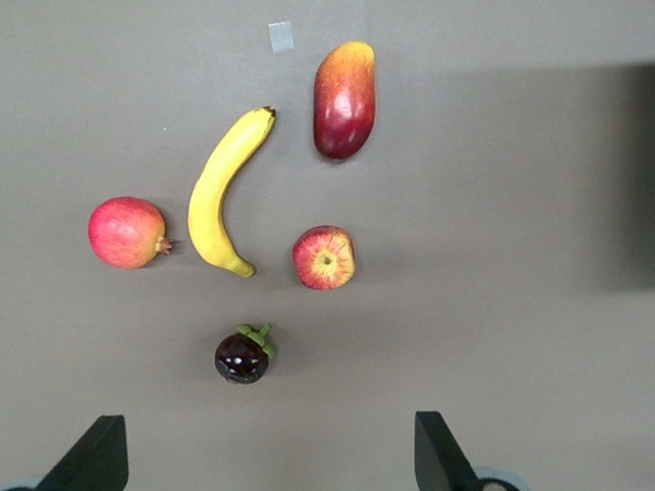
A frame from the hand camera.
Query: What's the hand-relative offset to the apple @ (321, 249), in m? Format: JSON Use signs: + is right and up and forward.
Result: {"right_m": 0.027, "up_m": 0.021, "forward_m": 0.352}
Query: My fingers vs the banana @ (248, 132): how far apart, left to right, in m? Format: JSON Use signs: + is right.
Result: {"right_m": -0.049}
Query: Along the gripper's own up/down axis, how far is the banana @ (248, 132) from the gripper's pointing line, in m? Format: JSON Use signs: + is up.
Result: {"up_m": 0.143}
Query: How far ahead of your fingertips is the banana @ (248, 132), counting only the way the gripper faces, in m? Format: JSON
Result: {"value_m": 0.362}
